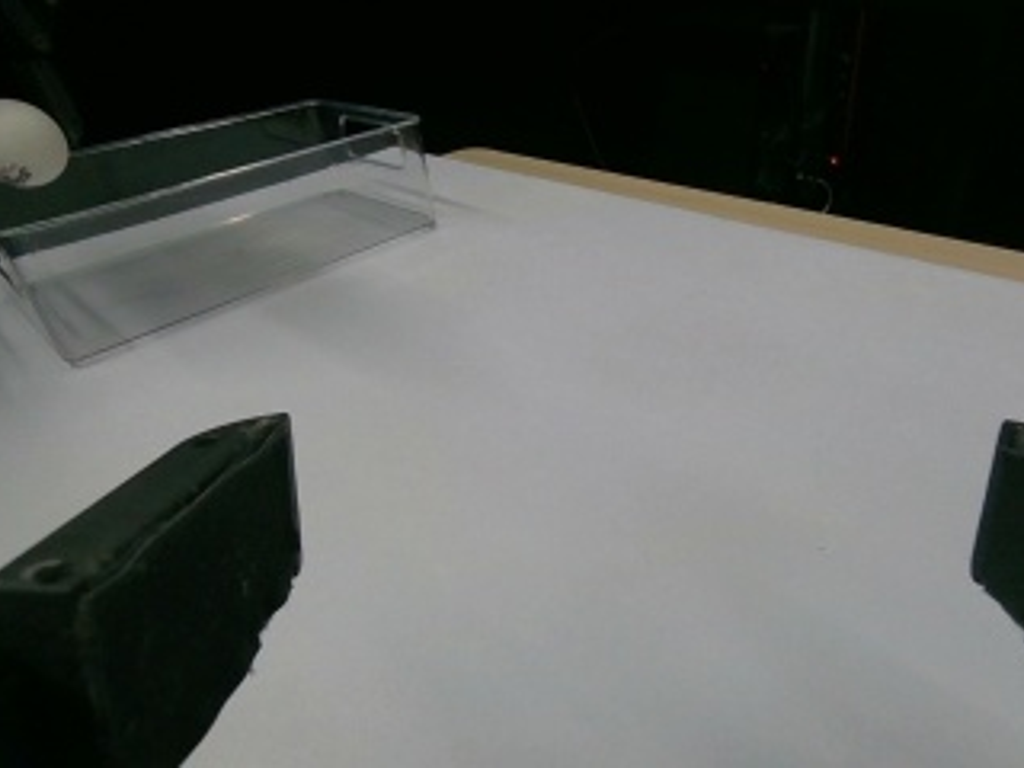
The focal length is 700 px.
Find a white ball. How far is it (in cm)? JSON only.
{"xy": [17, 136], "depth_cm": 32.8}
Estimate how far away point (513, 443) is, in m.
0.30
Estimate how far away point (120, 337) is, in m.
0.39
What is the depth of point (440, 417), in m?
0.32
